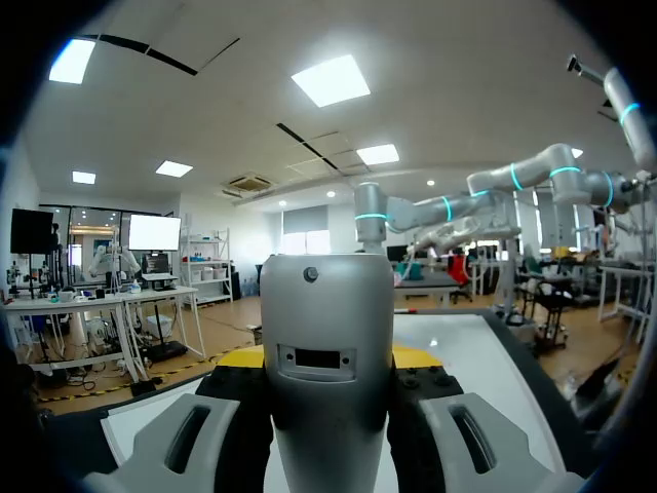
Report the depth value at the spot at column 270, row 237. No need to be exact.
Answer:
around 6.0 metres
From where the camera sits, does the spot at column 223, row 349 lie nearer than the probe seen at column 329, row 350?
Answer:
no
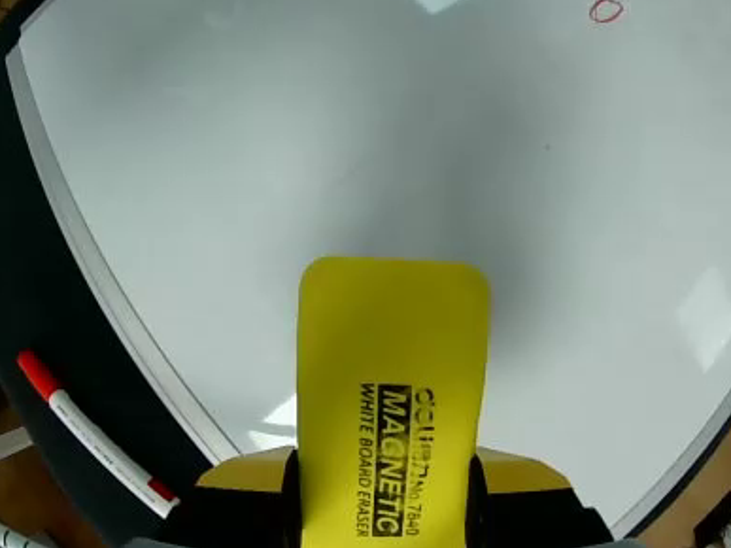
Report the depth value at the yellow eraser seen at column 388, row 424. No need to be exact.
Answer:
around 0.1 metres
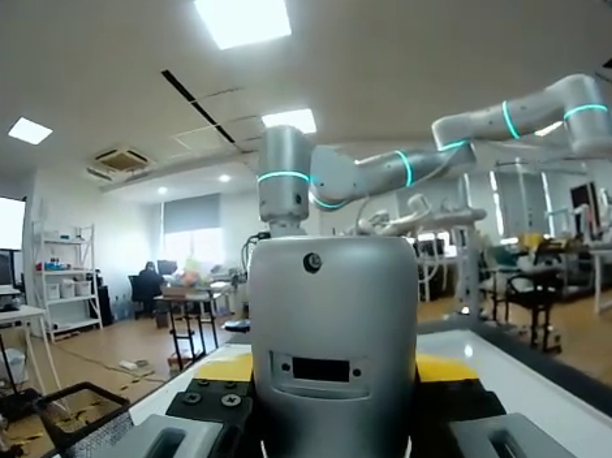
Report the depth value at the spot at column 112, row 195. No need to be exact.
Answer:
around 4.4 metres
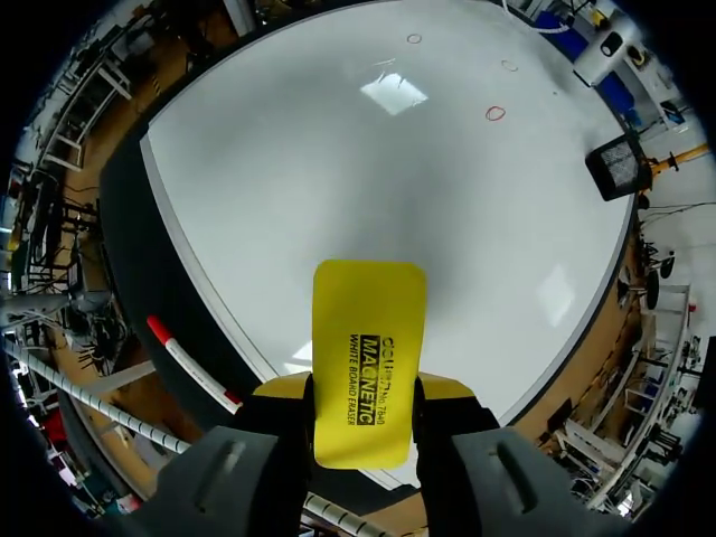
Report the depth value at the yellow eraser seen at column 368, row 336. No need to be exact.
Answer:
around 0.1 metres
